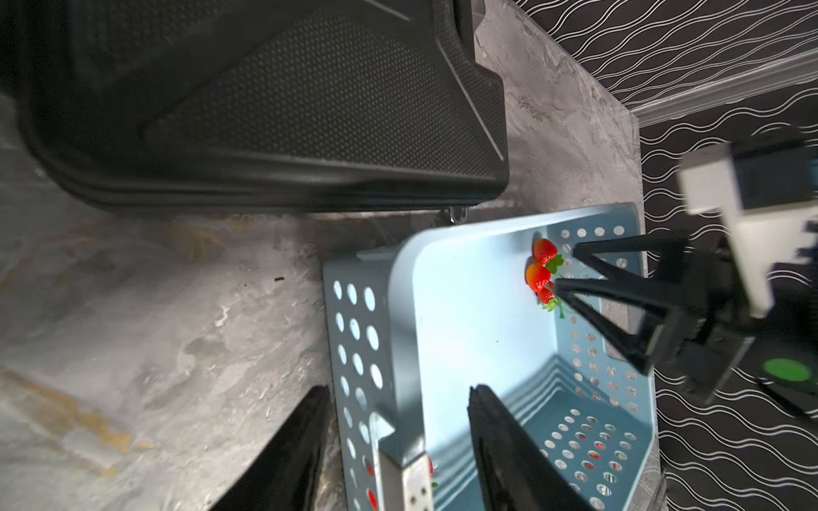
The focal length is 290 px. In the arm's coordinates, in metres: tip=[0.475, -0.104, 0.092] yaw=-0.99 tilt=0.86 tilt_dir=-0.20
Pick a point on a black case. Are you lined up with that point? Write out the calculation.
Black case: at (203, 105)
Going straight down, the gripper lands at: (404, 406)
Error right in the picture: about -0.059 m
Error up in the picture: about 0.081 m
Picture right, in the arm's axes = (cos(yaw), sin(yaw)) = (cos(-0.99), sin(-0.99)) = (0.549, -0.836)
Picture up, in the arm's axes = (-sin(yaw), cos(yaw)) = (0.836, 0.549)
Move = error right * picture right + error up * picture up = -0.059 * (0.549, -0.836) + 0.081 * (0.836, 0.549) = (0.035, 0.094) m
Target = tip + move = (0.475, -0.104) + (0.035, 0.094) = (0.510, -0.010) m
Distance to move = sqrt(0.035^2 + 0.094^2) = 0.100 m
Lined up (within 0.02 m)? 0.100 >= 0.02, so no
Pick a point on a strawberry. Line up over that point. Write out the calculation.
Strawberry: at (538, 275)
Going straight down, the gripper lands at: (404, 406)
Error right in the picture: about 0.228 m
Error up in the picture: about 0.039 m
Picture right, in the arm's axes = (cos(yaw), sin(yaw)) = (cos(-0.99), sin(-0.99)) = (0.549, -0.836)
Picture up, in the arm's axes = (-sin(yaw), cos(yaw)) = (0.836, 0.549)
Move = error right * picture right + error up * picture up = 0.228 * (0.549, -0.836) + 0.039 * (0.836, 0.549) = (0.158, -0.169) m
Target = tip + move = (0.475, -0.104) + (0.158, -0.169) = (0.633, -0.273) m
Distance to move = sqrt(0.158^2 + (-0.169)^2) = 0.231 m
Lined up before moving (within 0.02 m)? 0.231 >= 0.02, so no
